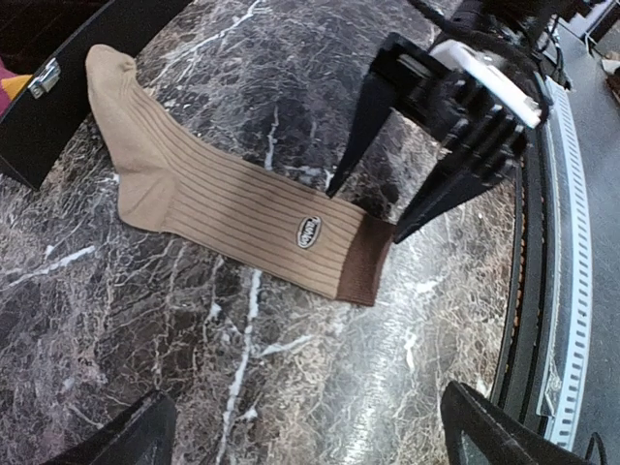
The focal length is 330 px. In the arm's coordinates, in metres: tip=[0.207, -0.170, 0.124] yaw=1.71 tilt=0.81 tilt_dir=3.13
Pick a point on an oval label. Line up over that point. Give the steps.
Oval label: at (308, 232)
Where the gripper would land: (281, 385)
Error right in the image ~ 0.019 m
Error up in the image ~ 0.104 m
Image right, in the arm's axes = (cos(yaw), sin(yaw)) = (cos(1.71), sin(1.71)) = (-0.139, 0.990)
Image up, in the arm's axes = (-sin(yaw), cos(yaw)) = (-0.990, -0.139)
Move = error right * image right + error up * image up = 0.019 * (-0.139, 0.990) + 0.104 * (-0.990, -0.139) = (-0.106, 0.004) m
New position = tip + move = (0.207, -0.170) + (-0.106, 0.004) = (0.101, -0.166) m
Length of the move = sqrt((-0.106)**2 + 0.004**2) = 0.106 m
Lined up to begin with (within 0.02 m)? 0.106 >= 0.02, so no
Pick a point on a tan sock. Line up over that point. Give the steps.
Tan sock: at (188, 189)
Where the gripper would land: (281, 385)
Error right in the image ~ -0.070 m
Error up in the image ~ 0.133 m
Image right, in the arm's axes = (cos(yaw), sin(yaw)) = (cos(1.71), sin(1.71)) = (-0.139, 0.990)
Image up, in the arm's axes = (-sin(yaw), cos(yaw)) = (-0.990, -0.139)
Move = error right * image right + error up * image up = -0.070 * (-0.139, 0.990) + 0.133 * (-0.990, -0.139) = (-0.122, -0.088) m
New position = tip + move = (0.207, -0.170) + (-0.122, -0.088) = (0.085, -0.258) m
Length of the move = sqrt((-0.122)**2 + (-0.088)**2) = 0.150 m
Lined up to begin with (within 0.02 m)? 0.150 >= 0.02, so no
